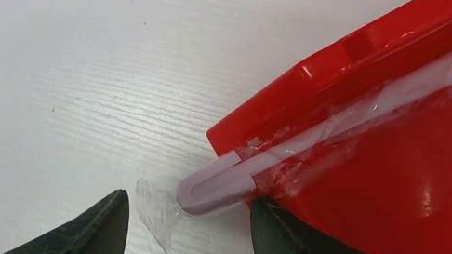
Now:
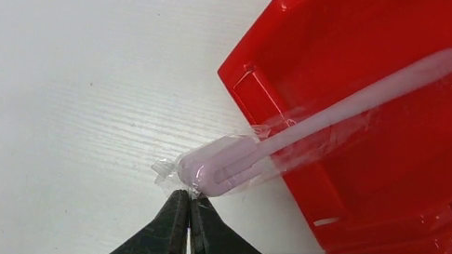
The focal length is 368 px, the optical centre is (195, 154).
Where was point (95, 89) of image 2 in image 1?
[58, 115]
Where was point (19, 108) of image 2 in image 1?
out of view
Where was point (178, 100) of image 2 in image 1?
[165, 139]
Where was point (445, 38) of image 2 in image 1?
out of view
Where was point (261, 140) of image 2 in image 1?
moved
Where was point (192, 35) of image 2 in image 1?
[187, 55]
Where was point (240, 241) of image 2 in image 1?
on the gripper
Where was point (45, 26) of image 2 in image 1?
out of view
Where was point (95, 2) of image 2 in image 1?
out of view
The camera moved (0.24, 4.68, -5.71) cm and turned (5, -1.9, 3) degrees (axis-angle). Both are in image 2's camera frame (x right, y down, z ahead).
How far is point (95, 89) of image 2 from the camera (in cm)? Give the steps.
In image 1: (58, 115)
Lens distortion: small
Without the rotation = (58, 115) rotated by (-5, 1.9, -3) degrees = (71, 154)
Parallax in y = 154 - 89 = 65 px
Pixels from centre = 154 - 154 = 0 px
Depth = (focal length * move down - pixels from centre * move ahead) / parallax = (368 * 4.68 - 0 * (-5.71)) / 65 = (1722.24 - 0) / 65 = 1722.24 / 65 = 26.5 cm
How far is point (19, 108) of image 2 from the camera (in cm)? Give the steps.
In image 1: out of view, so can't triangulate
Depth ≈ 27.4 cm
